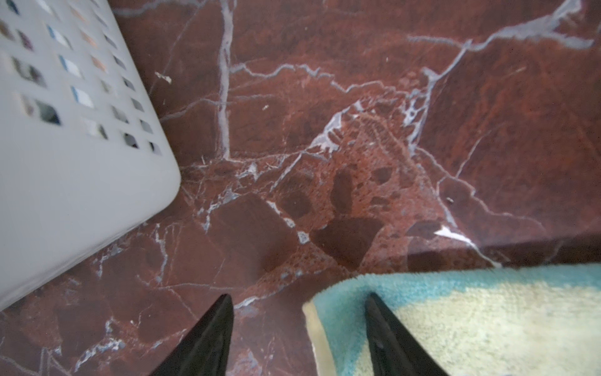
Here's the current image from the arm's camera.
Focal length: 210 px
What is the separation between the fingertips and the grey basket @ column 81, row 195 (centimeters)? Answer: Approx. 9 centimeters.
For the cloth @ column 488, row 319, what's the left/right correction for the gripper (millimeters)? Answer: Right: 74 millimeters.
